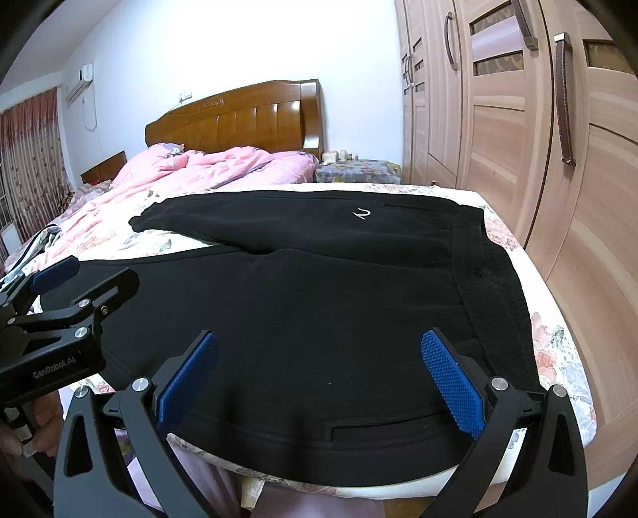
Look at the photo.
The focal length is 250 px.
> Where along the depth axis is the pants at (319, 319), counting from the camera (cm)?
23
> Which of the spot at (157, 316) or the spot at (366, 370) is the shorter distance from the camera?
spot at (366, 370)
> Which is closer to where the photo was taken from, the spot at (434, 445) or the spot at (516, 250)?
spot at (434, 445)
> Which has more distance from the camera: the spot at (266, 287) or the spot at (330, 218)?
spot at (330, 218)
